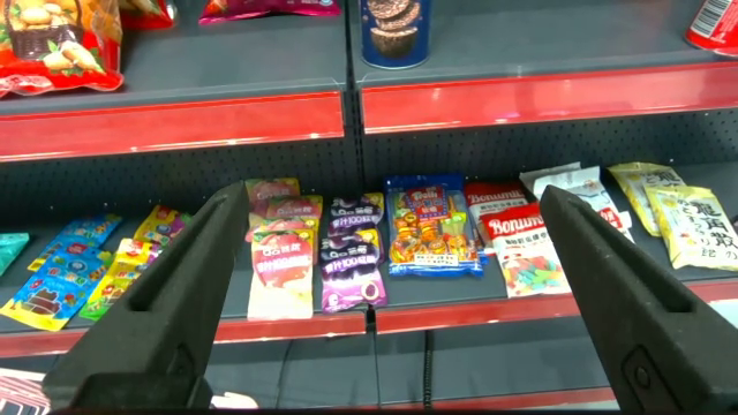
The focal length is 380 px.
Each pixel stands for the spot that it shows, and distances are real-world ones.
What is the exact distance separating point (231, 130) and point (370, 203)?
0.448 metres

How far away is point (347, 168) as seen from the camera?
83.6 cm

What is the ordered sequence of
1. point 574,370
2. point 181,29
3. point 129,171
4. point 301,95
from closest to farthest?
point 301,95, point 181,29, point 129,171, point 574,370

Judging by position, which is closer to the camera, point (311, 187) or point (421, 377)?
point (311, 187)

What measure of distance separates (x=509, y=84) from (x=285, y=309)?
500 millimetres

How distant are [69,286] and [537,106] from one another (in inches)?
35.34

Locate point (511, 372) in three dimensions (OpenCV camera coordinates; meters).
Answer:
(0.372, 0.415, 0.996)

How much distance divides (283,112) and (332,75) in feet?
0.197

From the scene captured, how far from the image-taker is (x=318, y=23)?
0.461 m

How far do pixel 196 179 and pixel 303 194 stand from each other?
0.238 meters

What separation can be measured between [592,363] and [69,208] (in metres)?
1.350

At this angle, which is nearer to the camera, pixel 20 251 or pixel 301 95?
pixel 301 95

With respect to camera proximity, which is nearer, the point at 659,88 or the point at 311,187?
the point at 659,88

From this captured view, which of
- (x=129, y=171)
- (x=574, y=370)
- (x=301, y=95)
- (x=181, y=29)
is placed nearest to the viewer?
(x=301, y=95)

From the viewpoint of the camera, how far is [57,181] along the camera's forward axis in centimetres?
83.0

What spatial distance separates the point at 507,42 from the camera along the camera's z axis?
40.1cm

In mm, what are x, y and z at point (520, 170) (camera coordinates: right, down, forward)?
(343, -101, 863)

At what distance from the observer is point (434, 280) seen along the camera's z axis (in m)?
0.687

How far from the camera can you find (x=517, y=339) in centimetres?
104.7

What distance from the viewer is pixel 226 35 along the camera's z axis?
0.468m

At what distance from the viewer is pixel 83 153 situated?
402 mm

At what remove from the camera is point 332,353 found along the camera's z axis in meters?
1.035

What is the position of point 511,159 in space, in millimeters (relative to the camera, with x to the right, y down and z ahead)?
(315, -122, 844)
